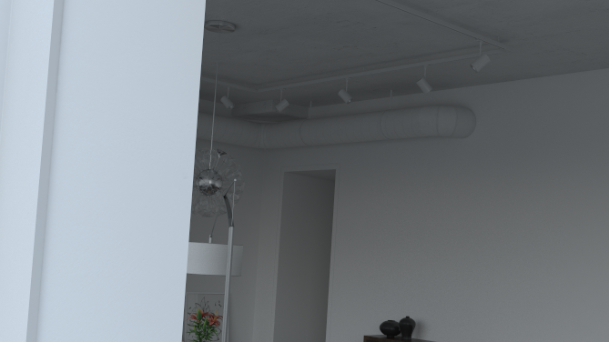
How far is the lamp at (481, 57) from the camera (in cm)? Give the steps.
Edges: (483, 40), (472, 69)
Real size ≈ 23.7 cm
Apparent size = sqrt((483 - 472)^2 + (69 - 40)^2) = 31 px
Focal length ≈ 810 px
Distance = focal length * real size / apparent size = 810 * 23.7 / 31 = 619.3 cm
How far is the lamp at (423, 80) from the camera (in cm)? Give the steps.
Edges: (424, 65), (431, 90)
Real size ≈ 23.1 cm
Apparent size = sqrt((431 - 424)^2 + (90 - 65)^2) = 26 px
Distance = focal length * real size / apparent size = 810 * 23.1 / 26 = 719.7 cm
